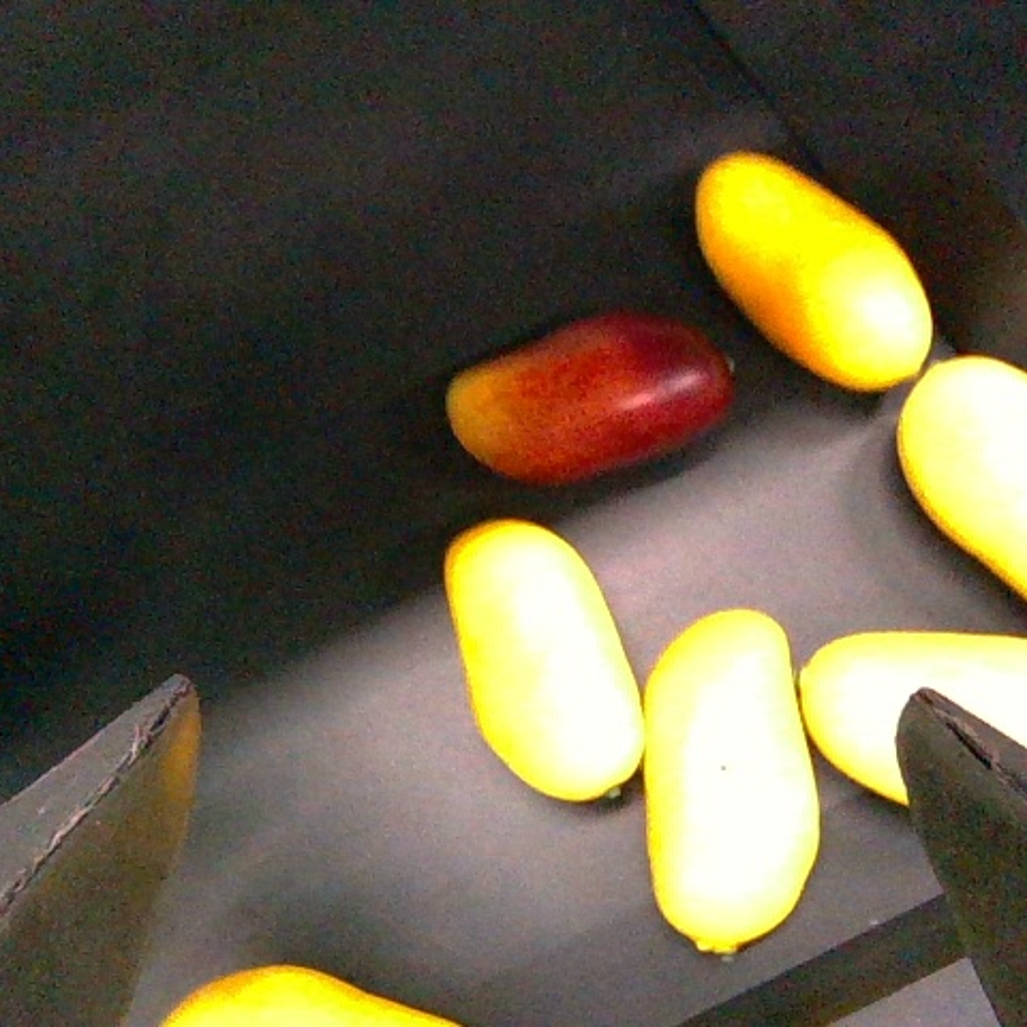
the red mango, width 0.066 m
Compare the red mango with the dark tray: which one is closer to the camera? the red mango
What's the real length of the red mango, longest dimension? 0.119 m
